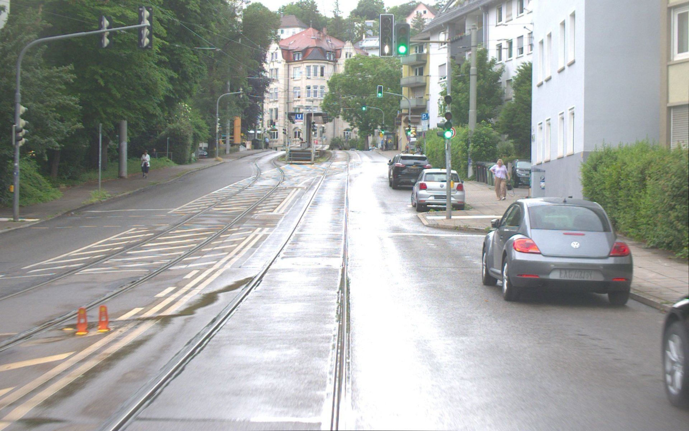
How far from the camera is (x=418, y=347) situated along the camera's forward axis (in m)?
12.4

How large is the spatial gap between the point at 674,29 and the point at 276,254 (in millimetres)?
14987

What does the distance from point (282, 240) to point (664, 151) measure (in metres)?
9.59

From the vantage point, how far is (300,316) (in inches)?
590

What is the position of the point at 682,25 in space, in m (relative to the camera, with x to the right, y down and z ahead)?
(9.43, -5.11, 34.07)

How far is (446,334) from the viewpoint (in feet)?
43.5

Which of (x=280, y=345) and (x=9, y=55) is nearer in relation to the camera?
(x=280, y=345)

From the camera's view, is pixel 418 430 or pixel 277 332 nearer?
pixel 418 430

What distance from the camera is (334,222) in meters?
35.8

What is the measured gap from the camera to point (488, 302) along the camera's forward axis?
1714 cm

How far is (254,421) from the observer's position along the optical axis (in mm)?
8231

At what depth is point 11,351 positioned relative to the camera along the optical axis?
39.6ft

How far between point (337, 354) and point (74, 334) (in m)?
3.21

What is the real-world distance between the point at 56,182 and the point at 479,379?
40979 millimetres

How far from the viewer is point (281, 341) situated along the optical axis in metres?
12.6

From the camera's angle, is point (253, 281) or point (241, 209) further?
point (241, 209)

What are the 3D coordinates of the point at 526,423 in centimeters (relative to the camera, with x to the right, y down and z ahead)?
(124, 142, 830)

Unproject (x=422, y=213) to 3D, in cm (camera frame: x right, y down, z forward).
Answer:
(261, 8, 3991)

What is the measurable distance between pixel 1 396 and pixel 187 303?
7.35 m

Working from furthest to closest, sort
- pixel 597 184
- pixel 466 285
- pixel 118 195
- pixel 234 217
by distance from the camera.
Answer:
pixel 118 195
pixel 234 217
pixel 597 184
pixel 466 285

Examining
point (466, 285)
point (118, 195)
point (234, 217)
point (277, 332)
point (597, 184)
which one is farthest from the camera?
point (118, 195)

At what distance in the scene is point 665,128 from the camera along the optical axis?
36504mm

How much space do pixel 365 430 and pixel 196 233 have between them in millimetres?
24480
